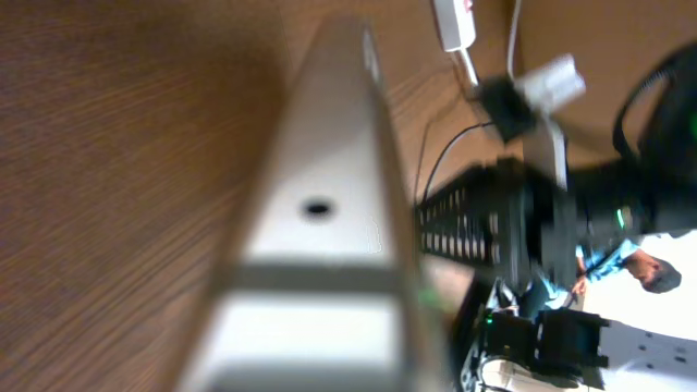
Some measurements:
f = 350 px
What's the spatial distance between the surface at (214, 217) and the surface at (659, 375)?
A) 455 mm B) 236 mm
A
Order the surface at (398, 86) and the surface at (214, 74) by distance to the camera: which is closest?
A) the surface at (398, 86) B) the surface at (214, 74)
B
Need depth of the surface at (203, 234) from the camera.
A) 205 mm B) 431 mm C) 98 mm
A
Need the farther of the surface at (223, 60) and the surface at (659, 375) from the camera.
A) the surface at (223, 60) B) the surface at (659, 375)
B
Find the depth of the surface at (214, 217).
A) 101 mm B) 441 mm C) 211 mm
C
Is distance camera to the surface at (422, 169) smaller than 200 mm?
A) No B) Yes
A
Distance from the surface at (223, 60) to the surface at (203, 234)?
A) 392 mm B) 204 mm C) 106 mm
C
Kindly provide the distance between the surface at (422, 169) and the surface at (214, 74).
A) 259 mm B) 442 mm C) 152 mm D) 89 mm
A
